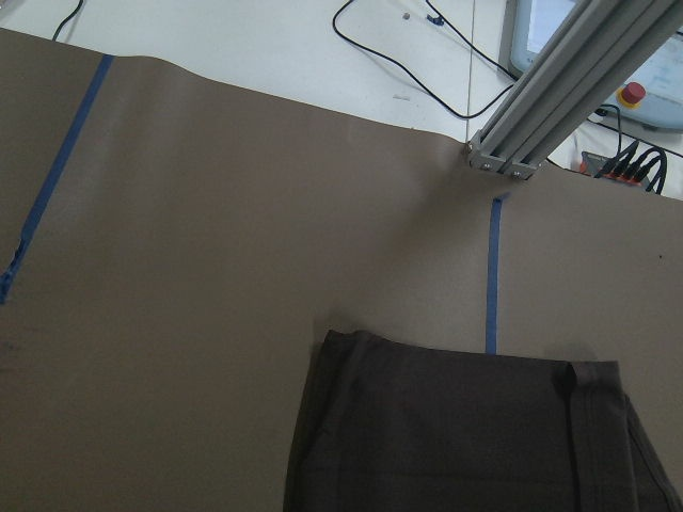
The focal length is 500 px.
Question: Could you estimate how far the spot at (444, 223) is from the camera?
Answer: 47.7 centimetres

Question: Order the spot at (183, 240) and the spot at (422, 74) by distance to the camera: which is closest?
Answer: the spot at (183, 240)

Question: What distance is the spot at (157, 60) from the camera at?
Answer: 48.0 centimetres

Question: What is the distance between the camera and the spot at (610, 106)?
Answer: 65.6 centimetres

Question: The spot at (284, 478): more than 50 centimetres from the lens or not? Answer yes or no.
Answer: no

